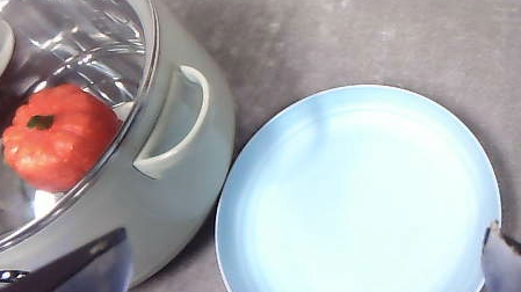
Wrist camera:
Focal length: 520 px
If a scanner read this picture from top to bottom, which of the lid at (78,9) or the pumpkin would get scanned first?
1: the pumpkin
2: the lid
2
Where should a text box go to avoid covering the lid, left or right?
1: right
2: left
1
